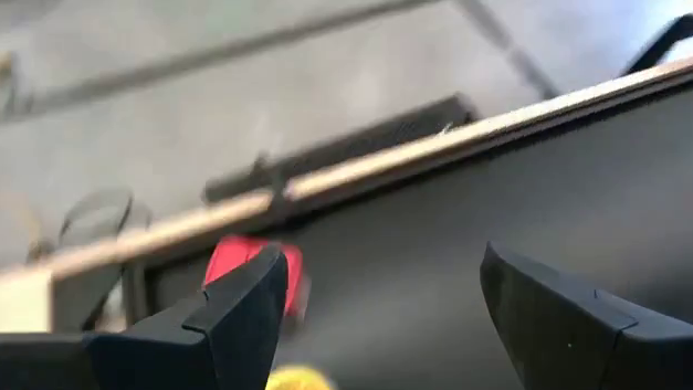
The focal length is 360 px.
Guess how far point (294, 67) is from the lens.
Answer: Roughly 1.572 m
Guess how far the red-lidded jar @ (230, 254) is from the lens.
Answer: Roughly 0.280 m
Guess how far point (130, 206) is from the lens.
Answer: Roughly 1.254 m
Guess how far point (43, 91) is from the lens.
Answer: Roughly 1.531 m
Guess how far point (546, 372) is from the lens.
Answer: Roughly 0.075 m
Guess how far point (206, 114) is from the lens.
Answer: Roughly 1.458 m
